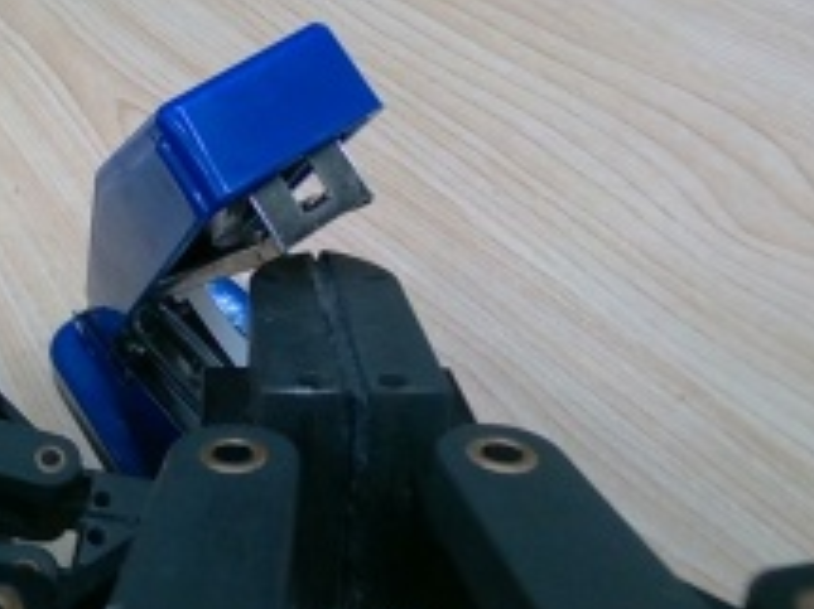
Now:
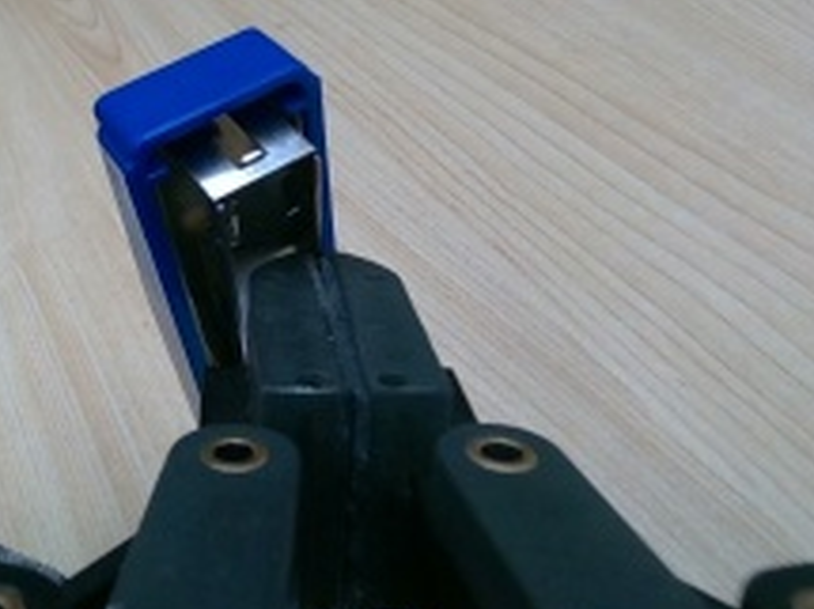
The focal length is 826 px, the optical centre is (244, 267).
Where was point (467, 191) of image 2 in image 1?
hidden
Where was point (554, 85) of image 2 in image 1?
out of view
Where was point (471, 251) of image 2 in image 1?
hidden
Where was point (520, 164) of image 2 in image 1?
[363, 34]
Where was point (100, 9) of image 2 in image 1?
out of view
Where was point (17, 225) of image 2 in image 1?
out of view
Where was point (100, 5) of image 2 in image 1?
out of view
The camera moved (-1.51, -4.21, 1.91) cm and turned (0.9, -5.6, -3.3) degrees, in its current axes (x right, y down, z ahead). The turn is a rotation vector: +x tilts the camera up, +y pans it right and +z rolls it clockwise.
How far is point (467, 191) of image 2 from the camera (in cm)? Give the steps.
Same point in image 1: hidden, so can't triangulate
Estimated depth ~ 26.9 cm
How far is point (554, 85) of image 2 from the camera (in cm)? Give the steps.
Same point in image 1: out of view, so can't triangulate
Estimated depth ~ 29.9 cm
